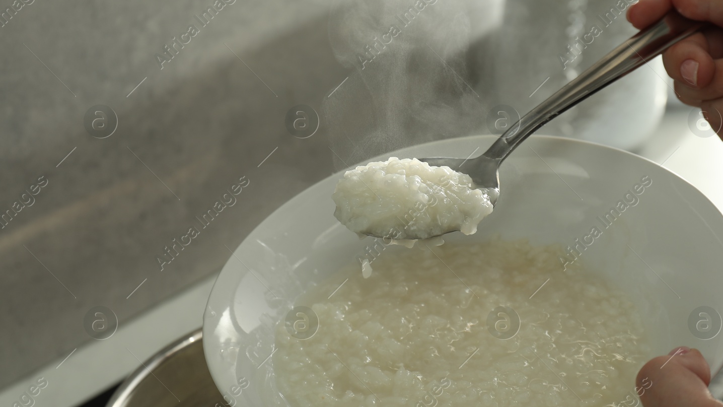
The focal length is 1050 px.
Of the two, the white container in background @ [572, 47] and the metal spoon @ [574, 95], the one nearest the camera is the metal spoon.
